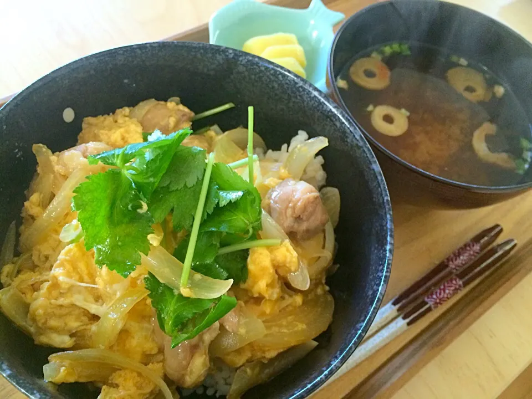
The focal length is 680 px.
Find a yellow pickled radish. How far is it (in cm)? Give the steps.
Position in the image: (267, 42)
Edge pixels: (242, 47), (295, 36)
Apparent span = √((295 - 242)² + (47 - 36)²) = 54 px
Physical span ≈ 3.1 cm
Depth = focal length × physical span / apparent span = 680 × 3.1 / 54 = 39.0 cm
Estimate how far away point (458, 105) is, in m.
0.41
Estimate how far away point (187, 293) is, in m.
0.27
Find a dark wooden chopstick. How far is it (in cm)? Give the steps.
Position in the image: (429, 303)
Edge pixels: (331, 378), (516, 242)
Apparent span = √((516 - 331)² + (378 - 242)²) = 230 px
Physical span ≈ 11.6 cm
Depth = focal length × physical span / apparent span = 680 × 11.6 / 230 = 34.3 cm
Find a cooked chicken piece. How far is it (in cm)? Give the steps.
Position in the image: (187, 356)
Edge pixels: (177, 384), (216, 321)
Apparent span = √((216 - 177)² + (384 - 321)²) = 74 px
Physical span ≈ 3.0 cm
Depth = focal length × physical span / apparent span = 680 × 3.0 / 74 = 27.6 cm
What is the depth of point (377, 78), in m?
0.41
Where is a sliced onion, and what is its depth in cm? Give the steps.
Position in the image: (174, 275)
Edge pixels: (141, 255), (224, 293)
Apparent span = √((224 - 141)² + (293 - 255)²) = 91 px
Physical span ≈ 3.7 cm
Depth = focal length × physical span / apparent span = 680 × 3.7 / 91 = 27.6 cm
